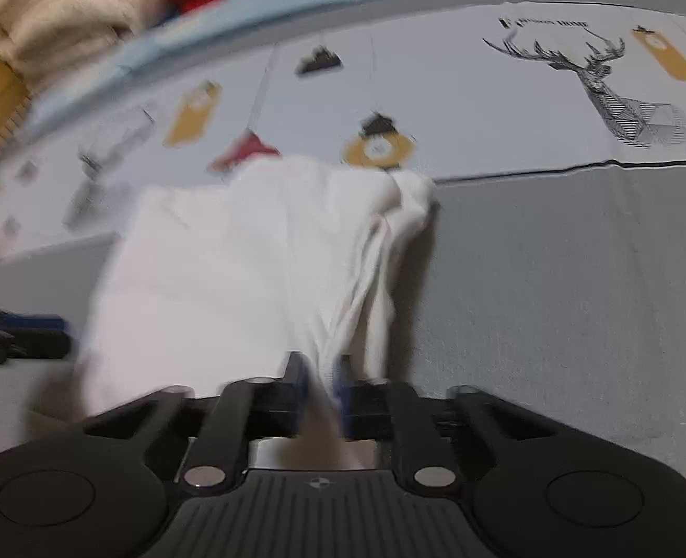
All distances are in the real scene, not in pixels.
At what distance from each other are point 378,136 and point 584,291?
0.216 meters

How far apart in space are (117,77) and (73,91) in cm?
18.2

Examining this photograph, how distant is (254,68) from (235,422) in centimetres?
50.5

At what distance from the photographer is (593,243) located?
0.748 feet

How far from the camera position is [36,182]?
1.713ft

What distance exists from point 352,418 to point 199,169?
35.8 centimetres

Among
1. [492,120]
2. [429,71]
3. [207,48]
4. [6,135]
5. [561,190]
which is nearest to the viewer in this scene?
[561,190]

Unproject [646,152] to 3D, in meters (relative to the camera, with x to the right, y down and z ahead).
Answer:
(0.261, -0.105, 0.246)

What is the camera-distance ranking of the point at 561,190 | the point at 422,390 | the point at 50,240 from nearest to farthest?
the point at 422,390
the point at 561,190
the point at 50,240

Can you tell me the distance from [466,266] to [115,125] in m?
0.566

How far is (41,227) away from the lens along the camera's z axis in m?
0.438

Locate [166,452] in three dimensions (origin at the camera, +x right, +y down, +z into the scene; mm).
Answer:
(-35, 35, 68)

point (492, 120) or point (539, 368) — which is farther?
point (492, 120)

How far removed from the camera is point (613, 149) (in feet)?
0.842

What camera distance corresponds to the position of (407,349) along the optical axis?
0.763ft

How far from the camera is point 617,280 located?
21.1 cm

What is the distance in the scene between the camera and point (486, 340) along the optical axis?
222 mm

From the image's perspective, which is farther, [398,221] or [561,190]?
[561,190]

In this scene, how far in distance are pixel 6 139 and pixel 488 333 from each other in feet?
4.126

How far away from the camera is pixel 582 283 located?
0.218m

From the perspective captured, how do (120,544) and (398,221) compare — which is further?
(398,221)

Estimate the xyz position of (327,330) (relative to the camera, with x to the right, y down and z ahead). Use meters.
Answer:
(-0.006, 0.022, 0.166)

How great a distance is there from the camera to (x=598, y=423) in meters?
0.176
